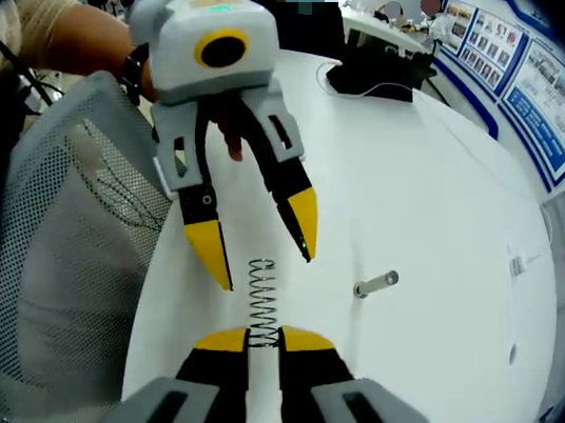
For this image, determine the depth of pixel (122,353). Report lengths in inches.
6.7

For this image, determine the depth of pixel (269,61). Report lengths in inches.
4.4

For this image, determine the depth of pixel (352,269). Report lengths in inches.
8.4

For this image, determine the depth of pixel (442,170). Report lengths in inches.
12.7

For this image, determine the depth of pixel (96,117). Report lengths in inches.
5.5

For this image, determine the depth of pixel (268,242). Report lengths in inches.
8.5

